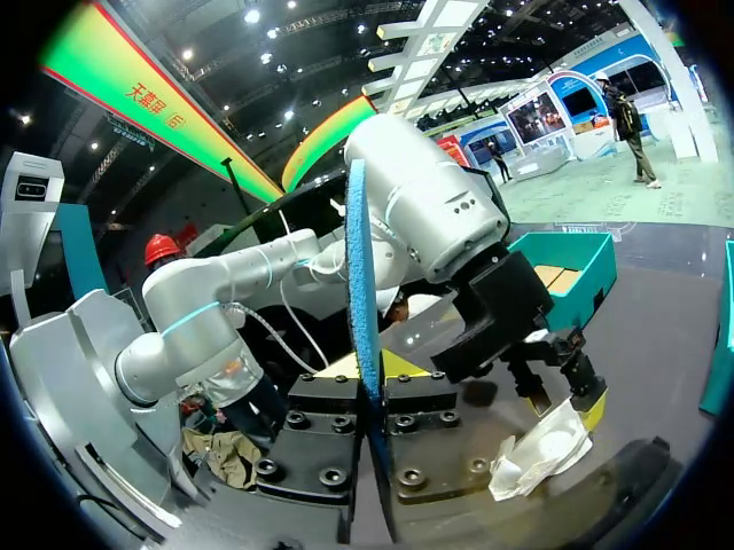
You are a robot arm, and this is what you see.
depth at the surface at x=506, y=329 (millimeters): 155
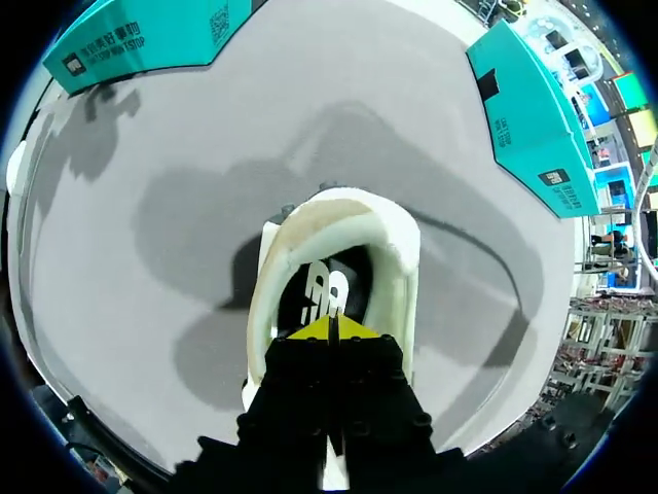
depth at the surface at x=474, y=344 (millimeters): 222
